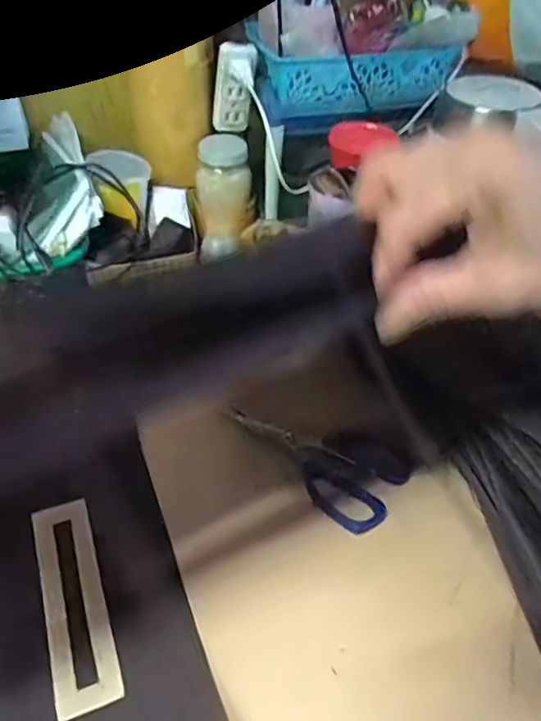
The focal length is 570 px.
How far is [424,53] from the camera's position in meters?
0.670

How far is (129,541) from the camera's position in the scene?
446mm

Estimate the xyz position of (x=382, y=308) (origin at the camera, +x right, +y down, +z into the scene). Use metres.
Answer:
(0.051, -0.024, 0.256)

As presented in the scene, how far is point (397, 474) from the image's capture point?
1.614 ft

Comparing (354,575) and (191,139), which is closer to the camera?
(354,575)

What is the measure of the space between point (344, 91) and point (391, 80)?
6.3 centimetres

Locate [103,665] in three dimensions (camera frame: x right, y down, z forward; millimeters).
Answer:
(-112, 205, 380)

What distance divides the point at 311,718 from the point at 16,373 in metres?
0.369

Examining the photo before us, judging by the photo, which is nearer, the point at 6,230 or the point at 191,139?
the point at 6,230

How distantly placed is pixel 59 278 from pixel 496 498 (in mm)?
460

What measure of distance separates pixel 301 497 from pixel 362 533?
5.8cm

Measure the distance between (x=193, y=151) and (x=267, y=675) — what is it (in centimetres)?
56.8

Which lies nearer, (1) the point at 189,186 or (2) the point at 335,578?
(2) the point at 335,578

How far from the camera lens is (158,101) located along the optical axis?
0.677m

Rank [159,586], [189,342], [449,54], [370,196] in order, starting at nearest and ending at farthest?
[370,196], [159,586], [189,342], [449,54]

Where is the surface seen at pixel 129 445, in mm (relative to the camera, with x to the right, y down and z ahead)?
(-127, 77, 510)

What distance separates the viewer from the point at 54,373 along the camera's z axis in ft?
1.723

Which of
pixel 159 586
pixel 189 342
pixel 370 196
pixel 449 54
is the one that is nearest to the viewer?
pixel 370 196

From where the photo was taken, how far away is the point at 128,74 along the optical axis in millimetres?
685

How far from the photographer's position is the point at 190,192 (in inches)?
28.01

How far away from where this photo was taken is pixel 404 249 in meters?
0.242

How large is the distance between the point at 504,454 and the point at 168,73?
1.796 ft

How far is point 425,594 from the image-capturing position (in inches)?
16.42
